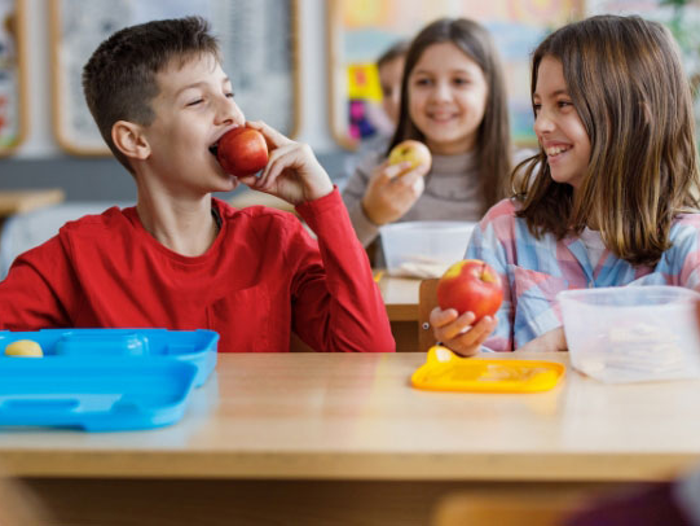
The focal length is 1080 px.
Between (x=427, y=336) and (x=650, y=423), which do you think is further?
(x=427, y=336)

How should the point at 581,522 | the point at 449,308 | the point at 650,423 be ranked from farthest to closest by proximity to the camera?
the point at 449,308 → the point at 650,423 → the point at 581,522

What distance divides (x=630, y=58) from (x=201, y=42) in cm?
72

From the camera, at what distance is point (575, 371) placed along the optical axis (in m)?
1.38

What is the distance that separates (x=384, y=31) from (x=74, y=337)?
3819mm

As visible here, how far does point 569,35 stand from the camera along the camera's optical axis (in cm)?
177

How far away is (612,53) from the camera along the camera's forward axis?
5.79 feet

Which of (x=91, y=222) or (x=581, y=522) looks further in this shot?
(x=91, y=222)

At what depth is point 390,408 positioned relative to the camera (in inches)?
46.9

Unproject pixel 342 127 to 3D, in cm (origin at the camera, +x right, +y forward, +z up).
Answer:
(-4, 510, 63)

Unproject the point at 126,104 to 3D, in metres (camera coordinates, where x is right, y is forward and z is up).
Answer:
(-0.40, 1.91, 0.28)

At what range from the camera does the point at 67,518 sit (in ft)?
3.85

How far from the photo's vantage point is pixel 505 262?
181 cm

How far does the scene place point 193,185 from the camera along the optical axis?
6.03 feet

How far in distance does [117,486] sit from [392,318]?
3.18ft

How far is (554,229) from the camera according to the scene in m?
1.79

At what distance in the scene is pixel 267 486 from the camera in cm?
118

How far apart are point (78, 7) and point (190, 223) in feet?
11.9

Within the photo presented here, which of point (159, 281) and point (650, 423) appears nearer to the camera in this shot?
point (650, 423)

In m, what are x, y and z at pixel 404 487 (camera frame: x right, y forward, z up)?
(0.06, 1.17, -0.24)

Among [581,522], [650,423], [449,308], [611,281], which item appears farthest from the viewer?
[611,281]

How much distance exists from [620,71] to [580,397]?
714mm

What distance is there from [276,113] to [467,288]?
382 cm
